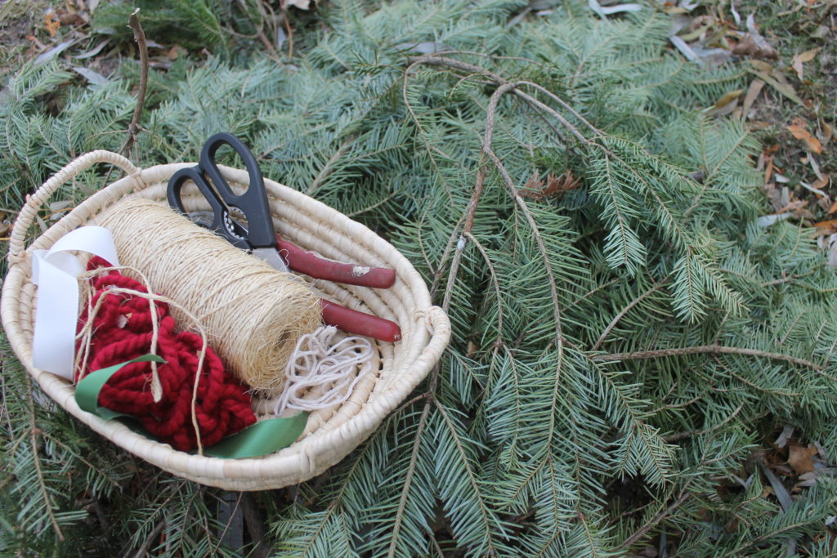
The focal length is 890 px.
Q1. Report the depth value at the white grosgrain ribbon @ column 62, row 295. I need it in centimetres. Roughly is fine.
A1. 71

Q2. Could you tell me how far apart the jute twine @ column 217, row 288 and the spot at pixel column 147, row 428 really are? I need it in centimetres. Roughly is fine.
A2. 12

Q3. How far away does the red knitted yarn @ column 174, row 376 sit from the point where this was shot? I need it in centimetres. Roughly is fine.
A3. 69

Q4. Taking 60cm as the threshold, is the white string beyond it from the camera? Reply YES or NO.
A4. YES

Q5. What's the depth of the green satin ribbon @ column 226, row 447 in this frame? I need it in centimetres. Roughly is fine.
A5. 70

